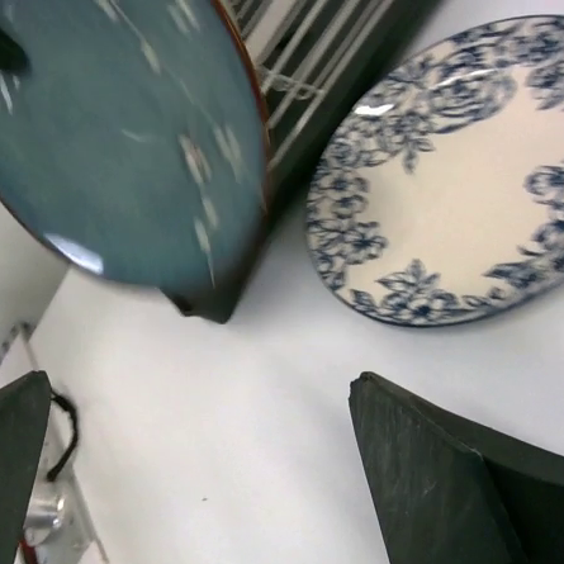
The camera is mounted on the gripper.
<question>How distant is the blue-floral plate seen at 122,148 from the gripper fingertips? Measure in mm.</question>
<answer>178</answer>
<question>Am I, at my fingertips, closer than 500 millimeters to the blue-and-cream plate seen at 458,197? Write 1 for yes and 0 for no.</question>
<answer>1</answer>
